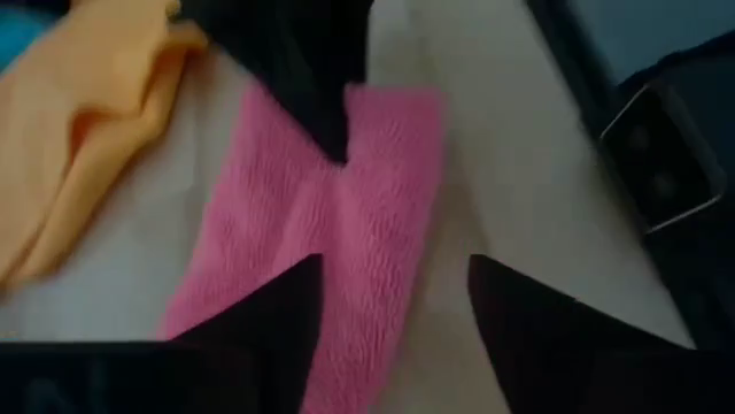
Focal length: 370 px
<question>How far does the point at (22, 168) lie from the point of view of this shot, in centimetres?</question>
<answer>Roughly 24 cm.</answer>
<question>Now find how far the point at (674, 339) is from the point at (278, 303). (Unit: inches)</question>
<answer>It's about 6 in.</answer>
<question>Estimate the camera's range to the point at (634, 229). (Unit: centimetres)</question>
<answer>It's 15 cm away.</answer>
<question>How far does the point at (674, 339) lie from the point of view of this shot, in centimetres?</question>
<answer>13 cm.</answer>
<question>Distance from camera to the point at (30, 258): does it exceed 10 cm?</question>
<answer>Yes.</answer>
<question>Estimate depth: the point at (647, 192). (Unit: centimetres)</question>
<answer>13 cm or so.</answer>
